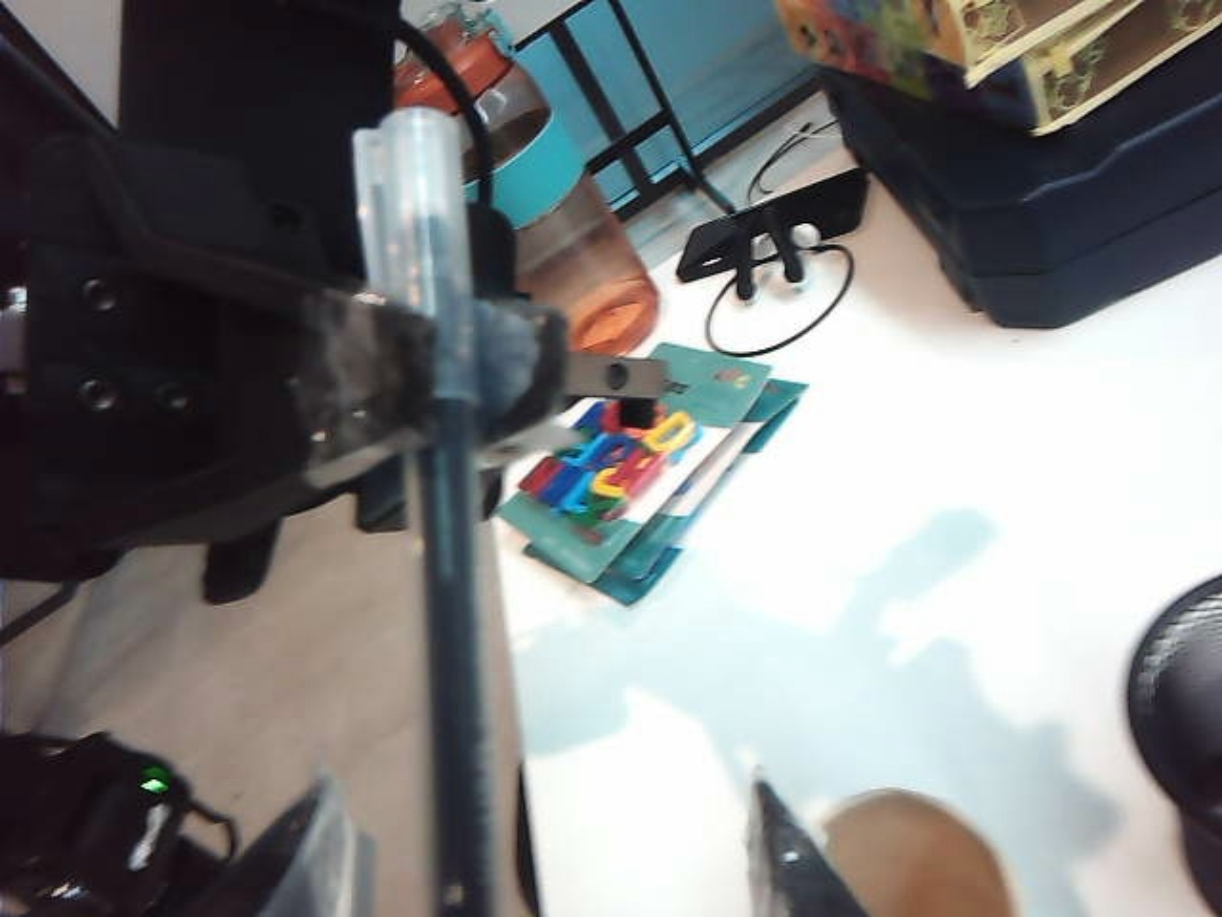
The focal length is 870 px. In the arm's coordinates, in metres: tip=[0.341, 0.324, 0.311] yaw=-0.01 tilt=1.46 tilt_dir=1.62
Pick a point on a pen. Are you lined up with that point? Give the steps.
Pen: at (455, 633)
Where the gripper would land if it went straight down: (540, 793)
Error right in the picture ~ -0.001 m
Error up in the picture ~ 0.010 m
Picture right, in the arm's axes = (cos(yaw), sin(yaw)) = (cos(-0.01), sin(-0.01)) = (1.000, -0.010)
Picture up, in the arm's axes = (-sin(yaw), cos(yaw)) = (0.010, 1.000)
Move = error right * picture right + error up * picture up = -0.001 * (1.000, -0.010) + 0.010 * (0.010, 1.000) = (-0.001, 0.010) m
Goal = tip + move = (0.341, 0.324) + (-0.001, 0.010) = (0.340, 0.334) m
Distance to move = sqrt((-0.001)**2 + 0.010**2) = 0.010 m
Lined up (within 0.02 m)? 0.010 < 0.02, so yes
